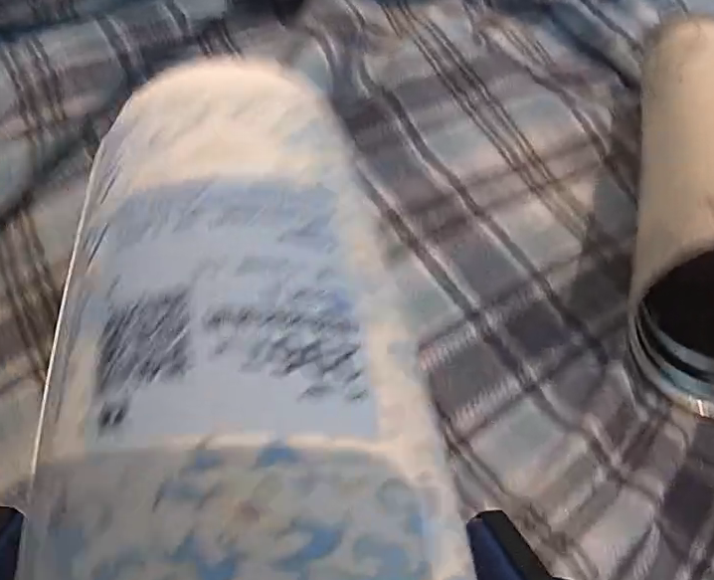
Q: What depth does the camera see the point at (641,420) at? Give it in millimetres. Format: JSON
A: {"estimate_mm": 179}
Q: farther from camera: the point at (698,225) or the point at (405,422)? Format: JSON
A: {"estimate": "point at (698,225)"}
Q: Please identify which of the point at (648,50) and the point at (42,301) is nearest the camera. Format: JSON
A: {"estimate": "point at (42,301)"}
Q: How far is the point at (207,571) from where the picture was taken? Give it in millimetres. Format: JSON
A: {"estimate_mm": 68}
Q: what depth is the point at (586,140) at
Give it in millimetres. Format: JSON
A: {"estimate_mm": 250}
